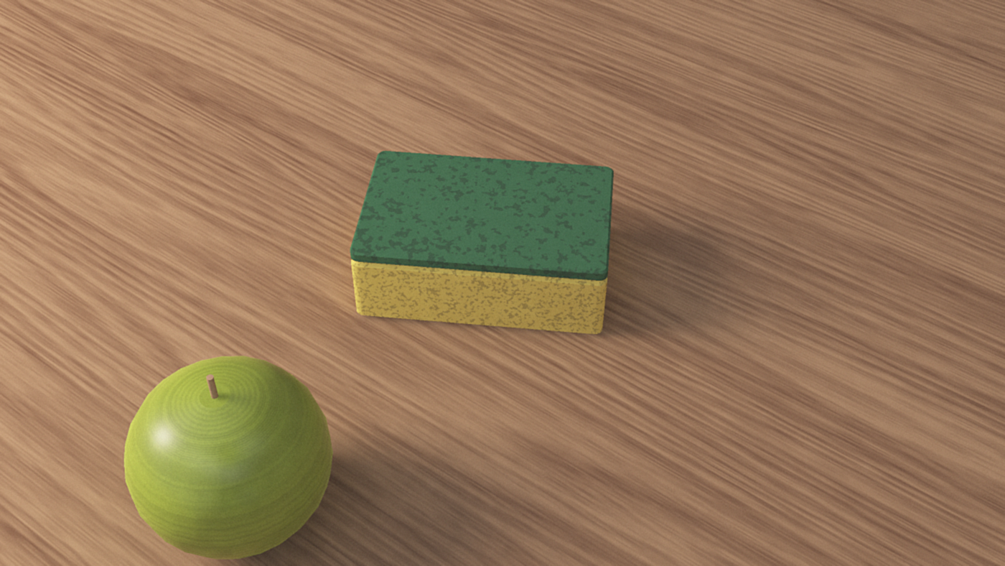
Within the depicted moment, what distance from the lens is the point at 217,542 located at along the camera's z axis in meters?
0.404

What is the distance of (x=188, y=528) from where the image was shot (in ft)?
1.312

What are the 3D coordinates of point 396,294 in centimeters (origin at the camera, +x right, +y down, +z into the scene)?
(-4.7, 0.5, 51.5)

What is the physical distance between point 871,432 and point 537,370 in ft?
0.469

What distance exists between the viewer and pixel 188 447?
396 mm

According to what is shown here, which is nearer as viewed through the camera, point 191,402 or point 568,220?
point 191,402

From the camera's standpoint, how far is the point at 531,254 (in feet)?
1.643

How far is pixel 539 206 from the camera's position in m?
0.523

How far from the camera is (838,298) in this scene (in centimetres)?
54.0

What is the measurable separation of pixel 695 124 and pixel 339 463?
28.7cm

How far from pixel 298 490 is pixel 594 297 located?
0.531 feet

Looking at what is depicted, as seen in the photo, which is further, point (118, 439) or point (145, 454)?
point (118, 439)

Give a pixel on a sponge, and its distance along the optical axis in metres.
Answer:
[484,242], 0.506 metres

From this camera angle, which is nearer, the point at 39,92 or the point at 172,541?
the point at 172,541

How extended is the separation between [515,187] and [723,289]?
0.109m

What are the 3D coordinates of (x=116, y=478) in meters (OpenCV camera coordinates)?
(-0.155, 0.078, 0.465)

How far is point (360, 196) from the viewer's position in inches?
23.23

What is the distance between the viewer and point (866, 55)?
68.5cm
